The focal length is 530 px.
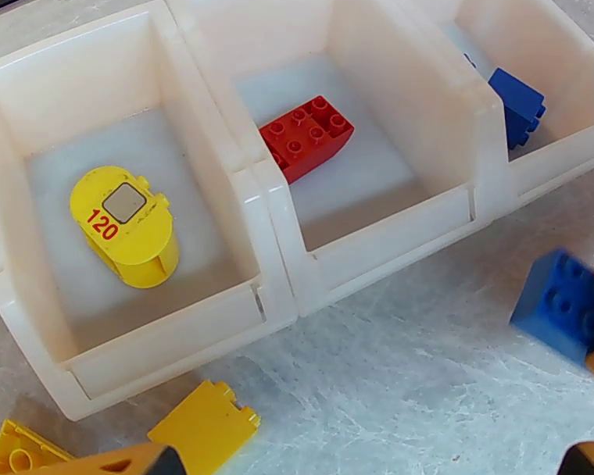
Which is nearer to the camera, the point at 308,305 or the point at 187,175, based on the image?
the point at 308,305

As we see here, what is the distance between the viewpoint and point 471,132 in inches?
9.74

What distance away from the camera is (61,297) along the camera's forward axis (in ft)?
0.857

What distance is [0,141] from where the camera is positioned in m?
0.237

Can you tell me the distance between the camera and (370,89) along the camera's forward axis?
32.2 cm

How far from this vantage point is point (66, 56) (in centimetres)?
25.2

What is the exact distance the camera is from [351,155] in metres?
0.317

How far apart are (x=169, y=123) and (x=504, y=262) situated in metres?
0.221

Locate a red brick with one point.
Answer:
(308, 137)

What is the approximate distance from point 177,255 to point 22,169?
0.375 ft

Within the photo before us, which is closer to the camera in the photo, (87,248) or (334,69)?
(87,248)

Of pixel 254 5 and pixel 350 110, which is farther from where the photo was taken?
pixel 350 110

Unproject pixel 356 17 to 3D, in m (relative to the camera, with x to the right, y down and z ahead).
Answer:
(0.035, -0.134, 0.301)

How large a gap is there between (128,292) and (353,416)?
0.432 ft

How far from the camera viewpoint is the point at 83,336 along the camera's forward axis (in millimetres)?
254

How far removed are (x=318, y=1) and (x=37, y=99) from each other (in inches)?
7.20

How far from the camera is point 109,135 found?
309 millimetres

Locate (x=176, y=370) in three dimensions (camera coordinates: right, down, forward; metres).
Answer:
(-0.054, 0.059, 0.225)
